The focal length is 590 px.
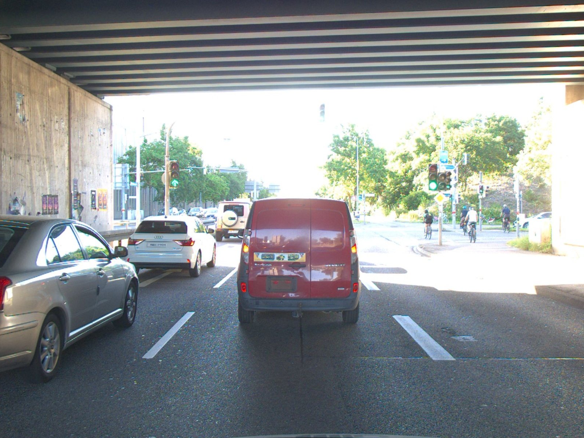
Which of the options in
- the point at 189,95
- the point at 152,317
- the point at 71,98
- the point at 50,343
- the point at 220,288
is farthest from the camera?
the point at 189,95

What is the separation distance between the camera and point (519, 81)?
17.7 metres

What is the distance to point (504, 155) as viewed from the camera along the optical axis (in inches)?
2806

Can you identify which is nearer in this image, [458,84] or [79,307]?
[79,307]

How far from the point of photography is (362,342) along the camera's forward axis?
7.47 metres

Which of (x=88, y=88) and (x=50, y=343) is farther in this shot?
(x=88, y=88)

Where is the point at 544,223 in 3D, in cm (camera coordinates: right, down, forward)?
(897, 15, 2065)

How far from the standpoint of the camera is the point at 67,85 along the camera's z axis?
53.1 ft

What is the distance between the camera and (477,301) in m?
10.6

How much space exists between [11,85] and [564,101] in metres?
16.0

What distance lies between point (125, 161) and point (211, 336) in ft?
223

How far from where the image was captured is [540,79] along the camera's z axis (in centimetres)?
1776

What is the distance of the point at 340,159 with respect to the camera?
240 feet

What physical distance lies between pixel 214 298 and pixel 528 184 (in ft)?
214

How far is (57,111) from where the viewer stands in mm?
15471

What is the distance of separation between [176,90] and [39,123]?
5.81m

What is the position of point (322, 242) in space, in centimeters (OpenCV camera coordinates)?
(40, 30, 783)

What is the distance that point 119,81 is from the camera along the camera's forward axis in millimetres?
17602

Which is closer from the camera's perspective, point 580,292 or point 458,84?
point 580,292

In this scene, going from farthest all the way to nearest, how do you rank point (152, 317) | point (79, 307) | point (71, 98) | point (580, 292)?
point (71, 98)
point (580, 292)
point (152, 317)
point (79, 307)

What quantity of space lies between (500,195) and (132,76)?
58.0 m

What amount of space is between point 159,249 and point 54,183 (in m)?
3.83

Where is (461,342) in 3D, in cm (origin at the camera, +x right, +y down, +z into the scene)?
(209, 146, 723)
